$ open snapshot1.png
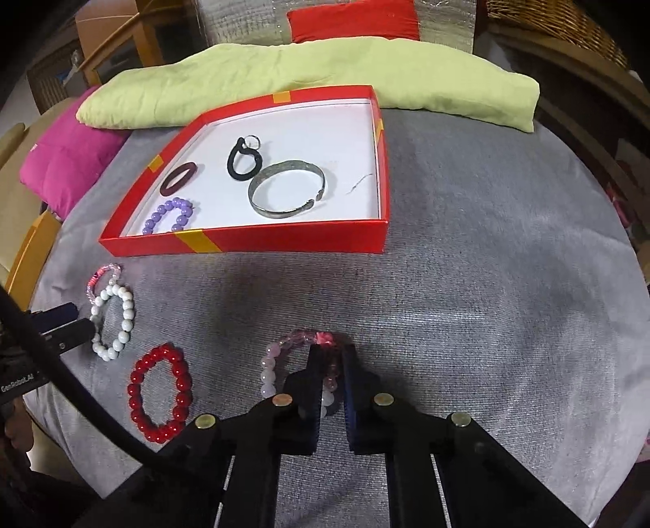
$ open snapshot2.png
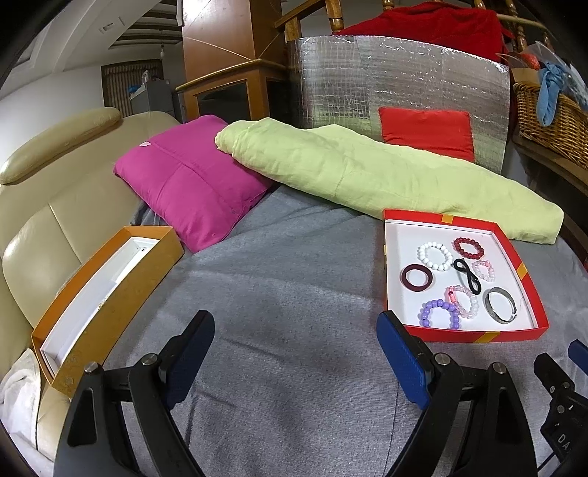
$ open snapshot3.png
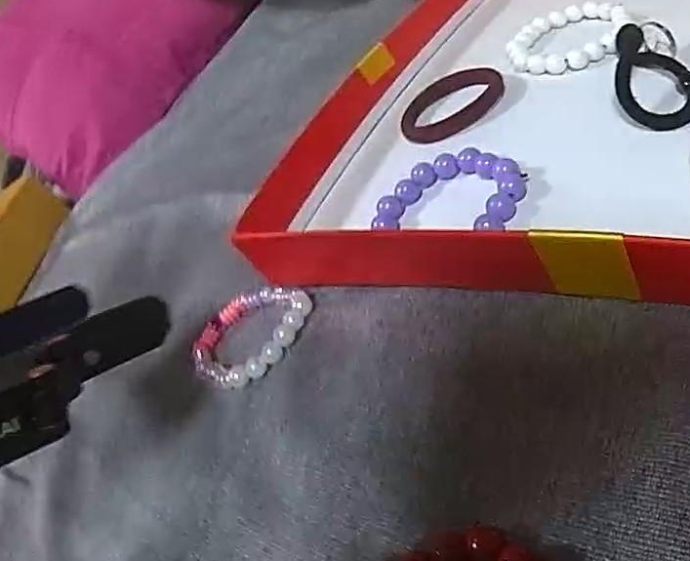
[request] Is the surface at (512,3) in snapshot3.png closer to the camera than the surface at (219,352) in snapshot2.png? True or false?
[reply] False.
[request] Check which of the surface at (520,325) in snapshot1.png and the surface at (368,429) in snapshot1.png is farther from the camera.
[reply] The surface at (520,325) in snapshot1.png.
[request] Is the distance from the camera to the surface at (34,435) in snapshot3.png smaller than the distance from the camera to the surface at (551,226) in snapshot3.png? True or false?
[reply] True.
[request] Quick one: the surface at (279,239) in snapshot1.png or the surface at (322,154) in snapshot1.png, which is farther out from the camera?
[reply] The surface at (322,154) in snapshot1.png.
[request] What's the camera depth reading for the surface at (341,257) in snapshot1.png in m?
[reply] About 0.155 m.
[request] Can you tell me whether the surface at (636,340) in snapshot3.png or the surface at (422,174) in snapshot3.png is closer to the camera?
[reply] The surface at (636,340) in snapshot3.png.
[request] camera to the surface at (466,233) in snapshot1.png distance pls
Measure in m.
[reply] About 0.158 m.
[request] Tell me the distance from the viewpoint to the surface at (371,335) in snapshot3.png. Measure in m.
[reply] About 0.196 m.
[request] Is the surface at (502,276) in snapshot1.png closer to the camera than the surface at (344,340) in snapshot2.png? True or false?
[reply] True.
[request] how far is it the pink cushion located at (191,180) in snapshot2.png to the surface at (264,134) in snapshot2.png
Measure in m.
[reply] About 0.180 m.
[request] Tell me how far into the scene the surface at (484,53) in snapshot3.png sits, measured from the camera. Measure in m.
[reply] About 0.292 m.
